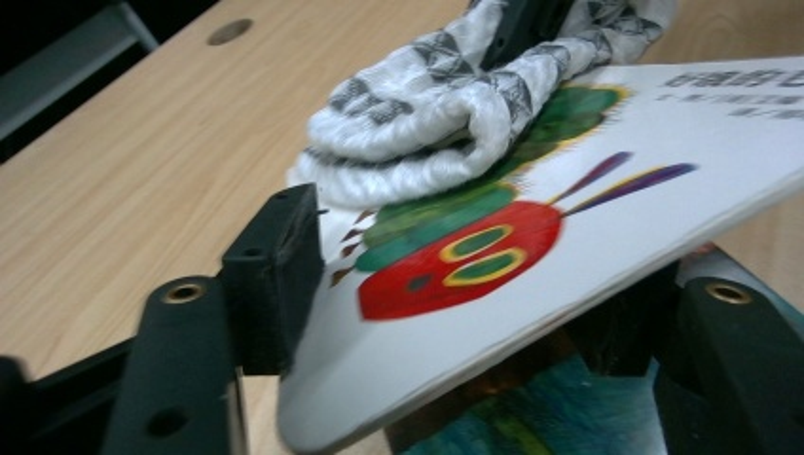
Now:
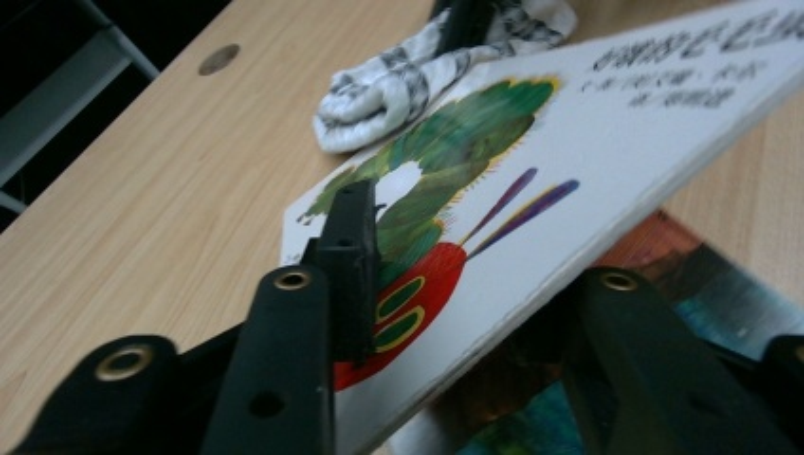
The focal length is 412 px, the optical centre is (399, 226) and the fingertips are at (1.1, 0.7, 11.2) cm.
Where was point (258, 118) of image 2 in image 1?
[265, 90]
